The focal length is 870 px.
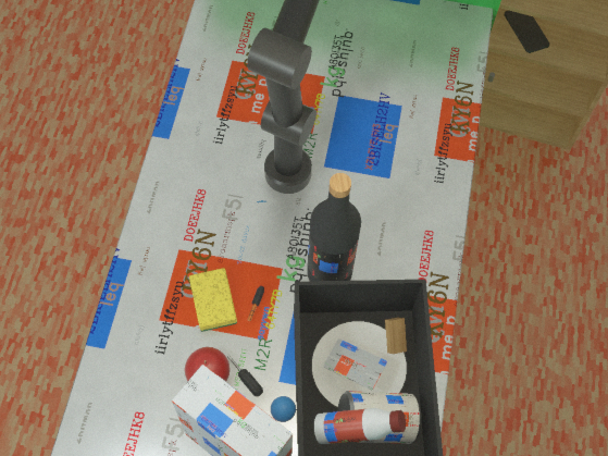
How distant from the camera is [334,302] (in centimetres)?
137.3

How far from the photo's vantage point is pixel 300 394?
123.2cm

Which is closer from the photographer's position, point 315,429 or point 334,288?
point 315,429

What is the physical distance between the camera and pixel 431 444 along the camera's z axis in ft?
4.115

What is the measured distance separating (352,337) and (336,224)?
0.233m

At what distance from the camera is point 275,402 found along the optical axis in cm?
131.3

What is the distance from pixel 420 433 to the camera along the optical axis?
132.8 cm

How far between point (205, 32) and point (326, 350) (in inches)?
26.73

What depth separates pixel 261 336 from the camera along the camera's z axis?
1.396 metres

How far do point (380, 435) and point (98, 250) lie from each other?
144.8 cm

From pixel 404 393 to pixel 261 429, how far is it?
0.309 meters

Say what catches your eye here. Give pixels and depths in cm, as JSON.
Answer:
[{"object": "sponge", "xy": [212, 299], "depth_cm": 139.7}, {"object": "bottle", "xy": [357, 424], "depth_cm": 119.1}, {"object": "ball", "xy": [283, 408], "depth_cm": 130.4}, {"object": "block", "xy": [396, 335], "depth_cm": 134.6}]

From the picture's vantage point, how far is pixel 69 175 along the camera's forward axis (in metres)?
2.551

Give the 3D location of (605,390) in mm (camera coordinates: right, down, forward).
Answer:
(806, 433, 2295)

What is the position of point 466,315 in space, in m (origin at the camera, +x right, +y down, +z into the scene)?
(0.448, 0.240, 2.383)

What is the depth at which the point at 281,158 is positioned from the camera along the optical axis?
144.3 centimetres

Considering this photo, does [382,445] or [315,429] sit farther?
[382,445]
